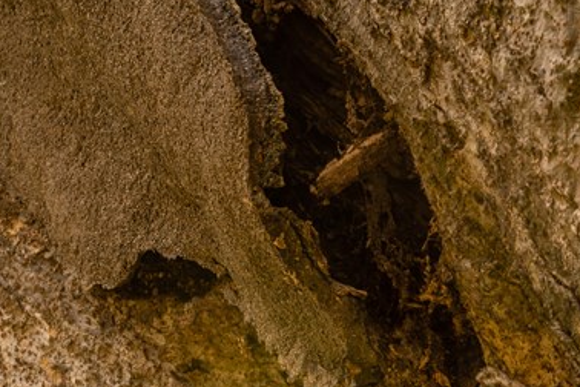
Prompt: What distance separates the wood splinter at column 355, row 163 from the camera?
A) 1992 millimetres
B) 1246 millimetres
C) 779 millimetres
D) 3186 millimetres
Response: C

Prompt: Tell me how wide the wood splinter at column 355, row 163 is. Give it in millimeters. A rough figure will do.
Response: 14 millimetres

Prompt: How long do you think the wood splinter at column 355, row 163 is?
A) 50 millimetres
B) 74 millimetres
C) 108 millimetres
D) 34 millimetres
Response: A

Prompt: What is the Euclidean distance between the hole in trunk at column 166, row 278 and the wood splinter at column 355, row 163?
A) 129 millimetres
B) 182 millimetres
Response: A

Prompt: How far into the scene is the hole in trunk at column 166, row 278, counting from the camera?
A) 834 millimetres
B) 1253 millimetres
Response: A

